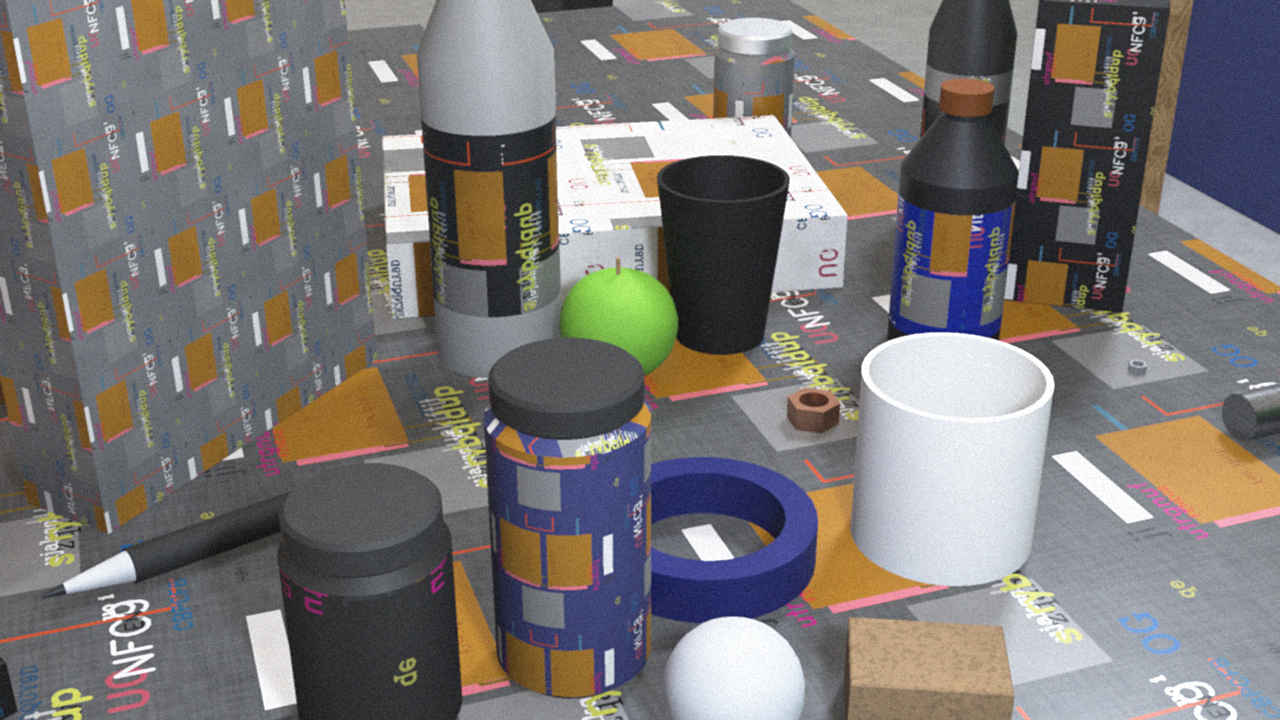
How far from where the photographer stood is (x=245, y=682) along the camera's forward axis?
66.7 cm

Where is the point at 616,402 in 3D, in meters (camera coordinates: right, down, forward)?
(-0.009, 0.016, 0.596)

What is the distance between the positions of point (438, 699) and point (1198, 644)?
336 millimetres

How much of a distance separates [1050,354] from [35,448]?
576 mm

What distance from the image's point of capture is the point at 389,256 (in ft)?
3.159

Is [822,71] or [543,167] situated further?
[822,71]

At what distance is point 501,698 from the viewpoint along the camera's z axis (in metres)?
0.657

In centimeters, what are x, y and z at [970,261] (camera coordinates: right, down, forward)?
(19.1, -5.7, 89.5)

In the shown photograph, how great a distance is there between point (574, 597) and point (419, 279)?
394mm

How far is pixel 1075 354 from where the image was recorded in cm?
93.9

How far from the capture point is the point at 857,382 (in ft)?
2.977

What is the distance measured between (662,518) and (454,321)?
0.201 metres

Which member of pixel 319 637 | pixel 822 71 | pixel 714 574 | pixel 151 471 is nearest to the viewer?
pixel 319 637

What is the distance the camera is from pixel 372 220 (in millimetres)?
1130

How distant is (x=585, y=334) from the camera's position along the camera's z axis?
0.876 meters

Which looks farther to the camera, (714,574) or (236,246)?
(236,246)

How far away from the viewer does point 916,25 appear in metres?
4.515
